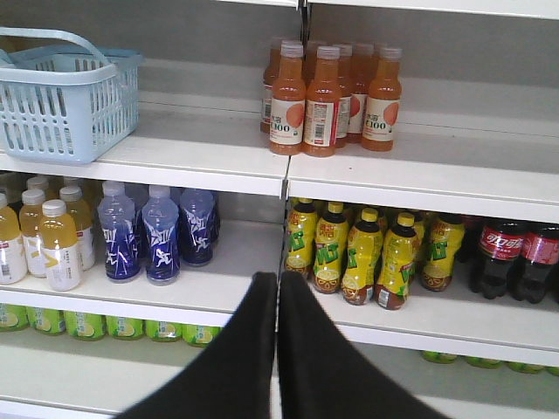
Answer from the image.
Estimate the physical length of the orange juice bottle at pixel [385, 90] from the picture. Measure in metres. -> Judging from the image, the orange juice bottle at pixel [385, 90] is about 0.193 m long.
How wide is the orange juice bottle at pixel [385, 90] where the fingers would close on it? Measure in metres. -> To fit around the orange juice bottle at pixel [385, 90], the fingers should spread 0.056 m.
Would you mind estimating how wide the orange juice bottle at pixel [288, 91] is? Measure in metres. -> The true width of the orange juice bottle at pixel [288, 91] is 0.058 m.
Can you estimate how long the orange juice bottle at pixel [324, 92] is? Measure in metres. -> The overall length of the orange juice bottle at pixel [324, 92] works out to 0.193 m.
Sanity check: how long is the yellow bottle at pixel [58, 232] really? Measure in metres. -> The estimate for the length of the yellow bottle at pixel [58, 232] is 0.187 m.
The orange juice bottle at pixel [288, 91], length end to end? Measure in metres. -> The object referred to as the orange juice bottle at pixel [288, 91] is roughly 0.198 m long.
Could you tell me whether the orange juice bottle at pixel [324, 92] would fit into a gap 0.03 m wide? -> No
